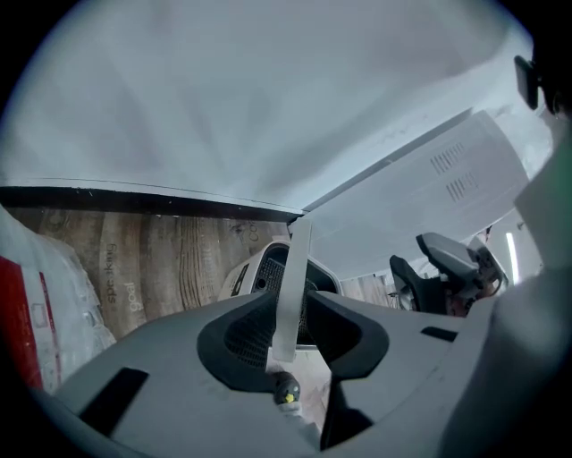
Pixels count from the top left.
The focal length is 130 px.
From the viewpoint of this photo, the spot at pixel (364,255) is 36.1 cm away.
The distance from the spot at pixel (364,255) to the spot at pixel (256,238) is 33.2 cm.
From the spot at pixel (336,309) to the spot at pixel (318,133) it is 25.5 cm.
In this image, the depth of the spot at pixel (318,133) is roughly 20.6 cm.
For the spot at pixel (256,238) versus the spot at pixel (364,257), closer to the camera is the spot at pixel (364,257).
